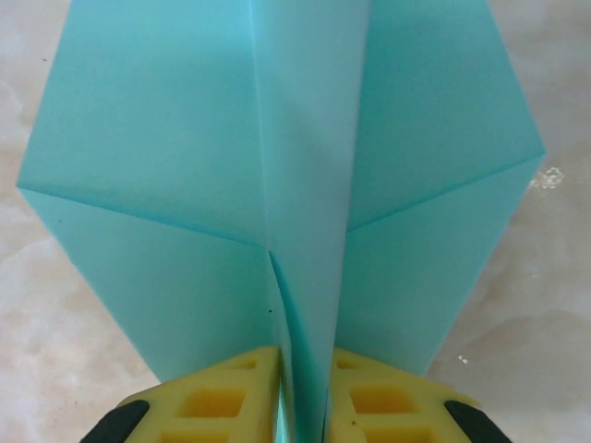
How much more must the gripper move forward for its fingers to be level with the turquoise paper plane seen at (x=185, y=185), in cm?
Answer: ~2.0 cm
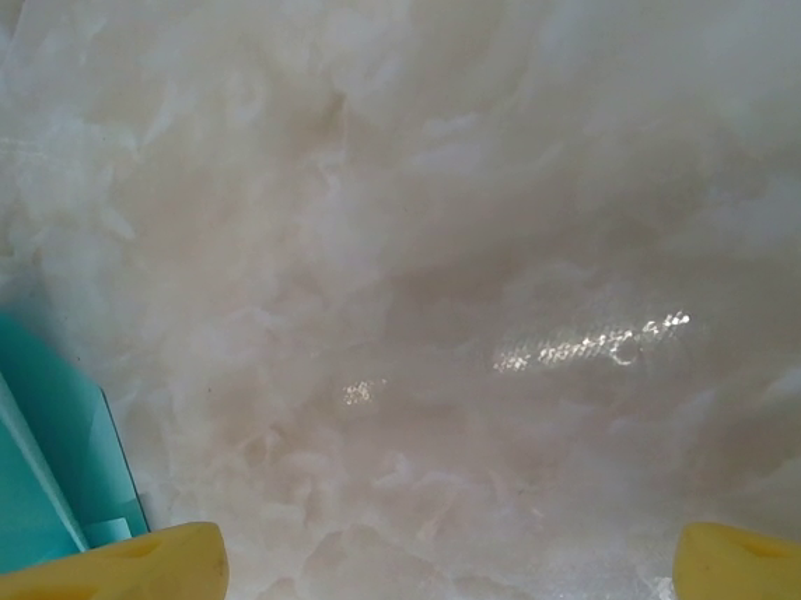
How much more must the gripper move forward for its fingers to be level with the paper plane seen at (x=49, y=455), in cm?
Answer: ~8.8 cm
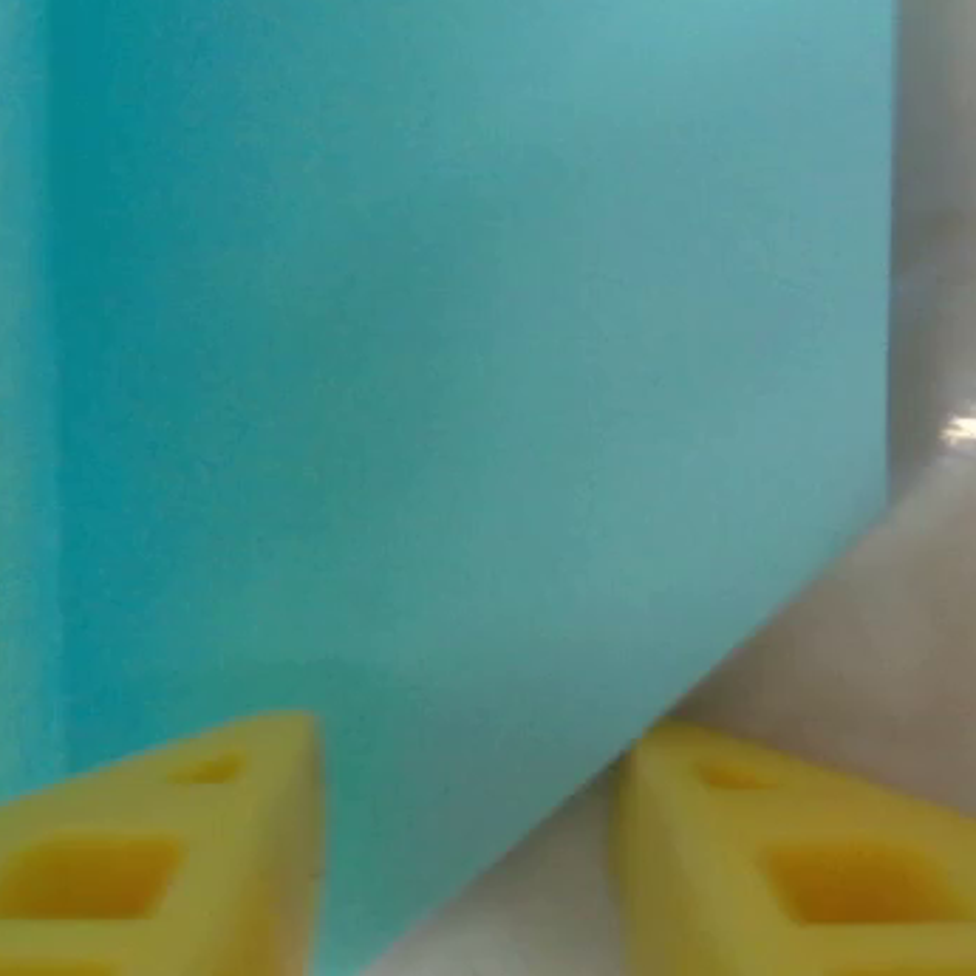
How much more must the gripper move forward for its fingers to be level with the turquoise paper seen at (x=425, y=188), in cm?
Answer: ~2.3 cm
